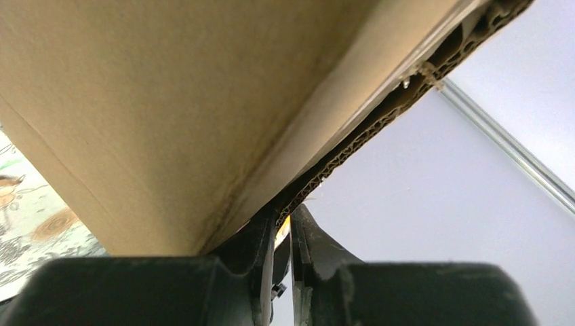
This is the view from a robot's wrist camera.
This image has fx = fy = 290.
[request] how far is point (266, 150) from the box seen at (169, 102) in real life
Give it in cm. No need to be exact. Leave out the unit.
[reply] 3
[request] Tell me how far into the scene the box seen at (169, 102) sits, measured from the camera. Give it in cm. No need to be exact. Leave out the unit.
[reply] 8
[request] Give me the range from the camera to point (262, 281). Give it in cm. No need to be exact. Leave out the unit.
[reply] 8
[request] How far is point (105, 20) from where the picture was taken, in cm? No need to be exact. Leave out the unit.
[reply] 7
